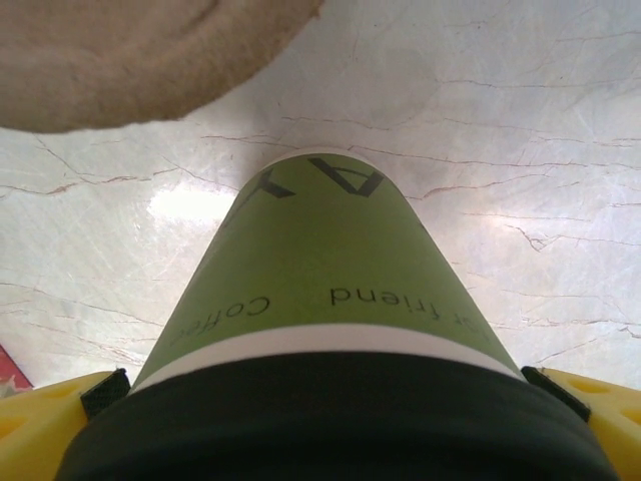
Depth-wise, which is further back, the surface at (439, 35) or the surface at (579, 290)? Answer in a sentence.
The surface at (579, 290) is farther.
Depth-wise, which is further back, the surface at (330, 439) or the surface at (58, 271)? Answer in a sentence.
The surface at (58, 271) is farther.
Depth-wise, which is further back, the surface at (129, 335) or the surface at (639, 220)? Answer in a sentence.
The surface at (129, 335) is farther.
